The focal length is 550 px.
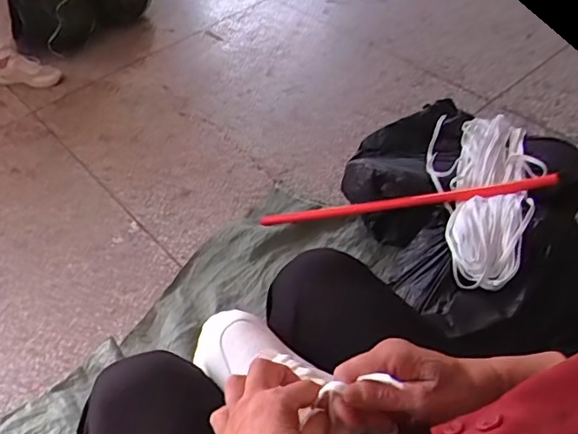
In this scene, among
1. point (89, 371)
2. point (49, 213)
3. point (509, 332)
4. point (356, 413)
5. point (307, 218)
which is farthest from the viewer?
point (49, 213)

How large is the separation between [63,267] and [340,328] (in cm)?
87.3

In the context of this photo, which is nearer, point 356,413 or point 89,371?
point 356,413

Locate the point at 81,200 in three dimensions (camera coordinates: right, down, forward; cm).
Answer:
(-53.9, -4.4, 142.0)

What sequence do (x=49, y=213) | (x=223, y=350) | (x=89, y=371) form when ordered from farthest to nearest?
(x=49, y=213)
(x=89, y=371)
(x=223, y=350)

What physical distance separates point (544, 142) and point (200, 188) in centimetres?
81.0

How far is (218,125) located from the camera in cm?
157.5

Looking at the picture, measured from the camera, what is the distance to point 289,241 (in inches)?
48.34

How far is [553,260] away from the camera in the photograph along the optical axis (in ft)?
2.866

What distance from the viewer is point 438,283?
2.960ft

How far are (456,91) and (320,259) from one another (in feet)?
3.631

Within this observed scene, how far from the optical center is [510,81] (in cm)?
156.3

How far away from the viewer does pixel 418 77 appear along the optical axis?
5.128 feet

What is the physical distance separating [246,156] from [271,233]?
322 millimetres

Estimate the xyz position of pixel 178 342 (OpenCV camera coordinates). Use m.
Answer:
(-0.219, 0.250, 1.088)

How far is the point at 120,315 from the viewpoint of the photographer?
1.158 m

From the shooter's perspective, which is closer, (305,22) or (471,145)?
(471,145)

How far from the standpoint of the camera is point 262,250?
48.05 inches

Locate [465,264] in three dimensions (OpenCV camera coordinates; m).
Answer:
(0.289, 0.078, 0.895)

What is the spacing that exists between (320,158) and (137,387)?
3.230 ft

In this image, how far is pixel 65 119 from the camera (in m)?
1.709

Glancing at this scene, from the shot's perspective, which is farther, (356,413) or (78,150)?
(78,150)

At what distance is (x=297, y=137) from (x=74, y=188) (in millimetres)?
612
